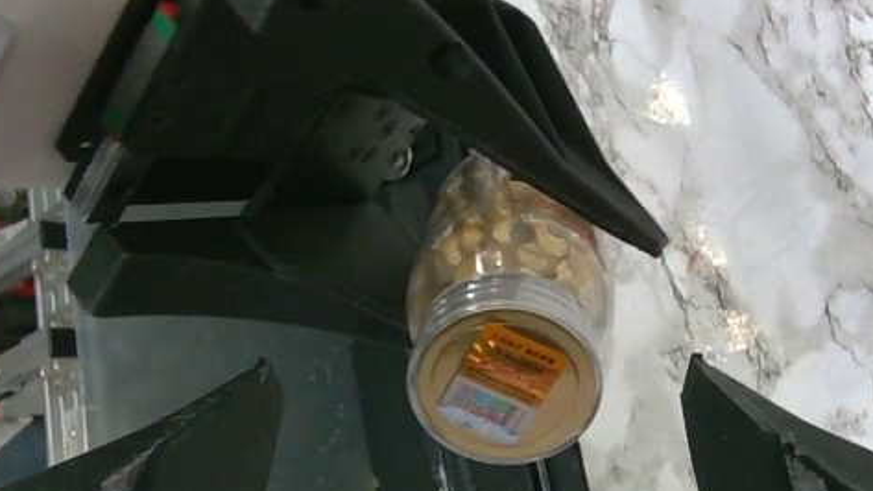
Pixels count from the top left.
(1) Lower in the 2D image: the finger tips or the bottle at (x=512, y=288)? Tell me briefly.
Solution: The finger tips are lower in the 2D image.
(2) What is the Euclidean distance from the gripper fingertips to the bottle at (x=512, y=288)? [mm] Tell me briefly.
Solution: 21 mm away.
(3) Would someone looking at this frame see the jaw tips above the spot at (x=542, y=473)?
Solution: Yes.
